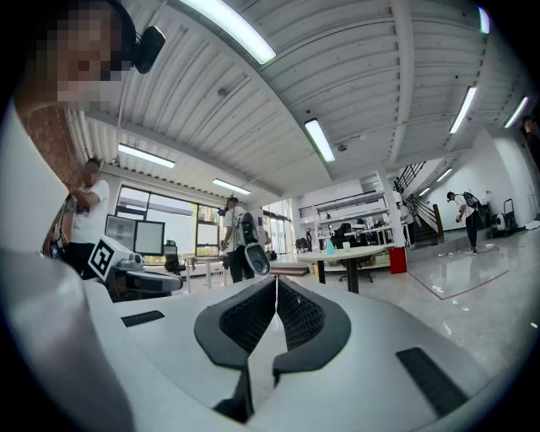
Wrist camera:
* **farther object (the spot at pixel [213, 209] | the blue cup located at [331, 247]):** spot at pixel [213, 209]
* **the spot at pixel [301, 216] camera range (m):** 7.15
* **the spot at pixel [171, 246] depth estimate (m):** 2.88
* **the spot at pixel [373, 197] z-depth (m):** 2.90
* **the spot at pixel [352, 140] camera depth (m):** 2.33
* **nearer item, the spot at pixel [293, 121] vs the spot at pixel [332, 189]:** spot at pixel [293, 121]
